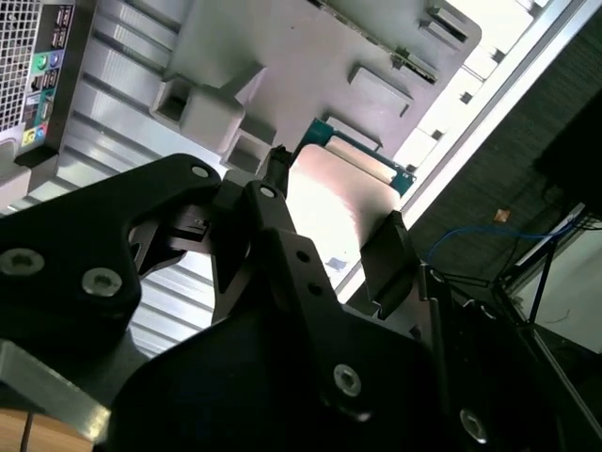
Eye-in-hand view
Looking at this photo, what's the depth of the spot at pixel 570,357 (m)? Answer in a sentence.

Its depth is about 1.43 m.

Looking at this photo, what's the depth of the spot at pixel 507,239 (m)? Answer in a sentence.

Its depth is about 1.28 m.

Looking at this photo, what's the depth of the spot at pixel 514,155 (m)? Answer in a sentence.

Its depth is about 1.13 m.

Looking at this photo, what's the depth of the spot at pixel 196,287 (m)? Answer in a sentence.

Its depth is about 0.45 m.

Looking at this photo, what's the depth of the spot at pixel 557,344 (m)? Answer in a sentence.

Its depth is about 1.40 m.

Looking at this photo, what's the depth of the spot at pixel 384,299 (m)? Answer in a sentence.

Its depth is about 0.13 m.

Find out if the spot at pixel 511,247 is farther than 0.5 m from the camera

yes

